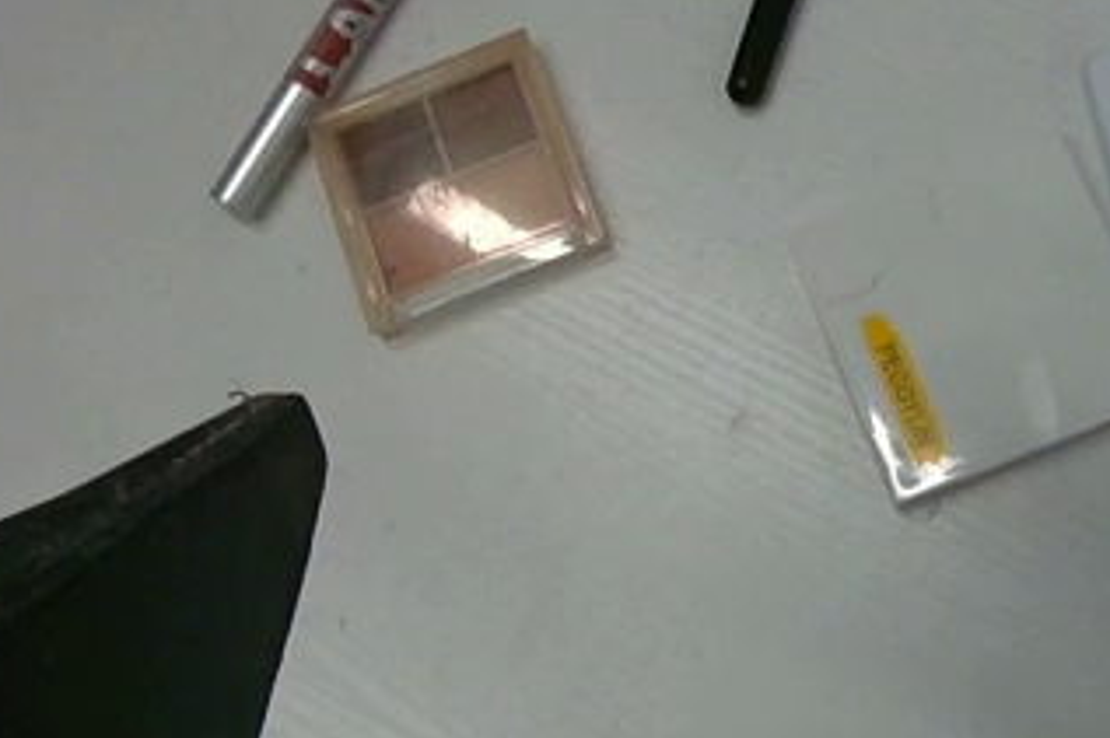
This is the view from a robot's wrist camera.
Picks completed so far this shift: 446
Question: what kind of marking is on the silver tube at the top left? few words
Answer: large dark red lettering

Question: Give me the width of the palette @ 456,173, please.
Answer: 6.9 cm

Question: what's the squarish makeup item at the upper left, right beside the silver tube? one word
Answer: palette

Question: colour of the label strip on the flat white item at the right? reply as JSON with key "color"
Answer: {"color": "yellow"}

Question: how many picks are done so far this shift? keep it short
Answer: 446 picks

